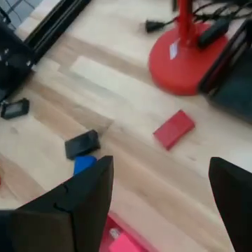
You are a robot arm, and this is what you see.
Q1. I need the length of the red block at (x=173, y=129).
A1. around 0.062 meters

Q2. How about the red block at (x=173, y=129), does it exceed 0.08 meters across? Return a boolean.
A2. false

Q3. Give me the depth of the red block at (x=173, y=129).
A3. Its depth is about 0.357 meters.

